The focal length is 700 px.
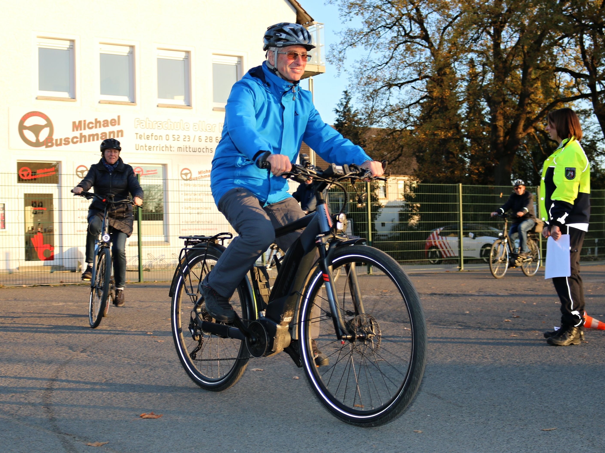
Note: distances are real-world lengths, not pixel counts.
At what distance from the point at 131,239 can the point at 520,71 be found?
17.7 m

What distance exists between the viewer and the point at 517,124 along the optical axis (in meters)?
25.6

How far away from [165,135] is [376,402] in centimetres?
1725

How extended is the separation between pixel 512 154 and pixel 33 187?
58.1 feet

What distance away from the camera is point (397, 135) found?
28.3 meters

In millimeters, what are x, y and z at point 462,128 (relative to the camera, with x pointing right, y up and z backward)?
(5969, 3673, -26004)

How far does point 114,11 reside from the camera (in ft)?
62.0

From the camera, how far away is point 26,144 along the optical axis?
17783 mm

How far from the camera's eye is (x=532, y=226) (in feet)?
48.4

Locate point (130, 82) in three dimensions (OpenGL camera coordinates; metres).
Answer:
(-4.77, 3.99, -19.40)

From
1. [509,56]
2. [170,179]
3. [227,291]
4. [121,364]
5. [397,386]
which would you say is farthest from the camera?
[509,56]

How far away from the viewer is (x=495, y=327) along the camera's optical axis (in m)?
6.89

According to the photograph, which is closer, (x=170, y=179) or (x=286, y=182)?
(x=286, y=182)

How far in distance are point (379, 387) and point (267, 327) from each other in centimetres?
73

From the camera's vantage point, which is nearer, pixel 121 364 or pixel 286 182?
pixel 286 182

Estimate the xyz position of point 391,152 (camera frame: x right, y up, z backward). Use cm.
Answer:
(361, 300, -2836)

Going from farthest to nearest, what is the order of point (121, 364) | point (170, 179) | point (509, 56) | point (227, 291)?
point (509, 56) > point (170, 179) > point (121, 364) > point (227, 291)

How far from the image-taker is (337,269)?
11.4 ft

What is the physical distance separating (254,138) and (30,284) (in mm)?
9902

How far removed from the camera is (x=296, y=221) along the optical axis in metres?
3.85

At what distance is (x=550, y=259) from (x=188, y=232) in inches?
381

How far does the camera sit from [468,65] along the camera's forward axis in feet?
83.5

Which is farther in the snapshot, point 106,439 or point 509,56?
point 509,56
